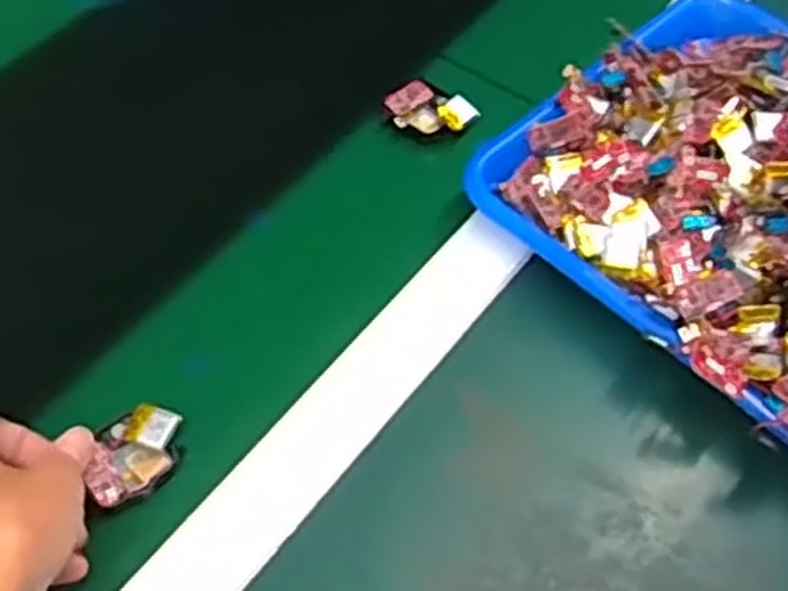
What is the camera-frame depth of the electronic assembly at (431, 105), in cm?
58.2
